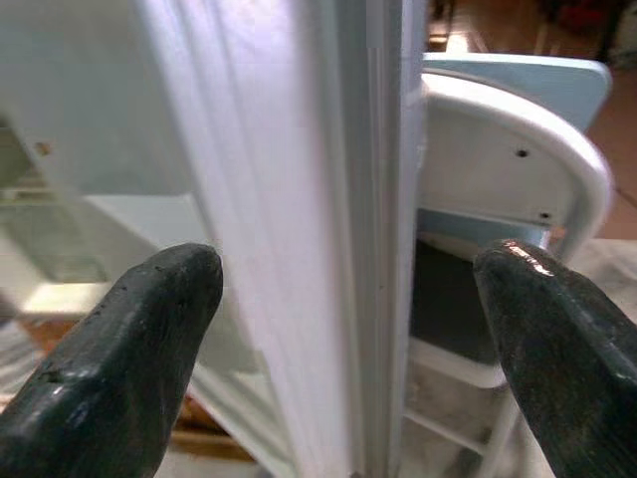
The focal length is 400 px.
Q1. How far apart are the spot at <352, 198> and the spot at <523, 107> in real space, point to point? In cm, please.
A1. Close to 15.0 cm.

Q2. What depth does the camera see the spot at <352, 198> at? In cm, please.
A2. Its depth is about 19.8 cm.

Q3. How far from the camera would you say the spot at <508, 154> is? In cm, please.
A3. Close to 29.5 cm.

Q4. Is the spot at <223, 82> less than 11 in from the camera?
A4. yes

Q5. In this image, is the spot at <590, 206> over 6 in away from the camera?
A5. yes

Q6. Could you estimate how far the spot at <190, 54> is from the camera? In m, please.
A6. Somewhere near 0.136 m.

